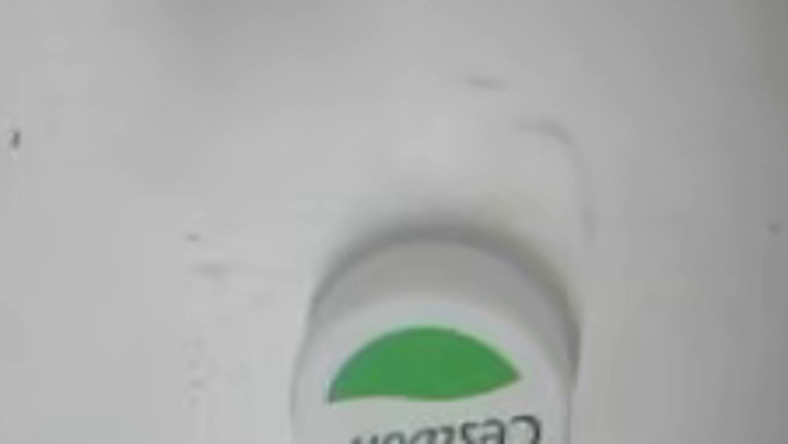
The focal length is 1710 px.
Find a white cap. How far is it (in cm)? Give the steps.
Location: (439, 344)
Endpoints: (300, 371), (572, 394)
Apparent size = √((572 − 300)² + (394 − 371)²) = 273 px
Actual size ≈ 3.0 cm
Depth = focal length × actual size / apparent size = 1710 × 3.0 / 273 = 18.8 cm
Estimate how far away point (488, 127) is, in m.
0.183
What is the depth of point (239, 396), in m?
0.201
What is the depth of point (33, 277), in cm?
19.8
